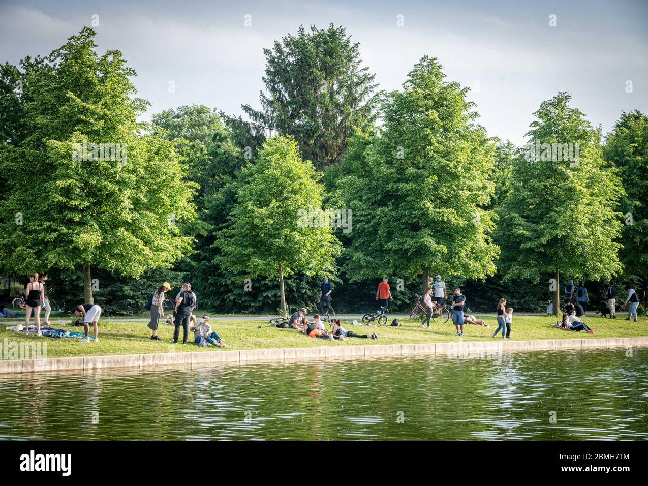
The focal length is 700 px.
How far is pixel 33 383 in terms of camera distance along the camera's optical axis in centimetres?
1627

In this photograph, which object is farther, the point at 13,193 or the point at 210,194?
the point at 210,194

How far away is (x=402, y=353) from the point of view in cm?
2612

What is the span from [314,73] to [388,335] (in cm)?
3296

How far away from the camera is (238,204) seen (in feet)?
138

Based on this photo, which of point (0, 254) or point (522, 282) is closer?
point (0, 254)

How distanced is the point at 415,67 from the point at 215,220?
16.1 m

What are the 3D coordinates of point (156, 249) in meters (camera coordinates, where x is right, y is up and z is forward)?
(-6.61, -0.25, 27.69)

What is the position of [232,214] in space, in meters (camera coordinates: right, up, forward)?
(-5.57, 1.71, 42.54)

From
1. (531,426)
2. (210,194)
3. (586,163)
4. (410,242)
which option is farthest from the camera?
(210,194)

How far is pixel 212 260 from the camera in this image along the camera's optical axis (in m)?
44.1

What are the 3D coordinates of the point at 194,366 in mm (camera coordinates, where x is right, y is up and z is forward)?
(-3800, -3628, 20598)

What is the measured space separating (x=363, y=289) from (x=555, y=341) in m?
18.0

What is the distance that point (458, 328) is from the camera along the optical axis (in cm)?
3109

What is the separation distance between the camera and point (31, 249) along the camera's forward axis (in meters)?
25.2

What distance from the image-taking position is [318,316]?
94.2 feet

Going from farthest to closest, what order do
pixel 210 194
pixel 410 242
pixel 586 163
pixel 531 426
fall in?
pixel 210 194, pixel 586 163, pixel 410 242, pixel 531 426

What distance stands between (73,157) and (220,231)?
16792mm

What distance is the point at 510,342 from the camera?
2990 centimetres

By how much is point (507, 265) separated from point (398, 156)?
10563 millimetres

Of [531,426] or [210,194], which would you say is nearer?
[531,426]

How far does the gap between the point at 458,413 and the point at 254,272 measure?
961 inches
